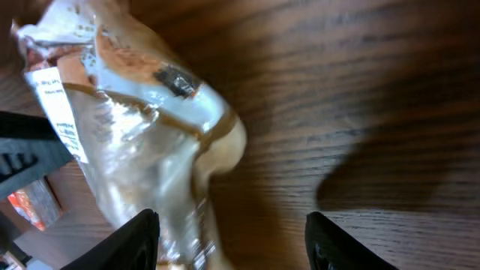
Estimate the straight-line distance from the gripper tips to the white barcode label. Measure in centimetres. 10.7 cm
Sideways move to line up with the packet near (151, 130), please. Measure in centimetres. Left by 3.4 cm
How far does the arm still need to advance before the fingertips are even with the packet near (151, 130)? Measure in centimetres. 1.6 cm
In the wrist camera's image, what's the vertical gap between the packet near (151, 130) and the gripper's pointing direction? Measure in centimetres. Up by 3.2 cm
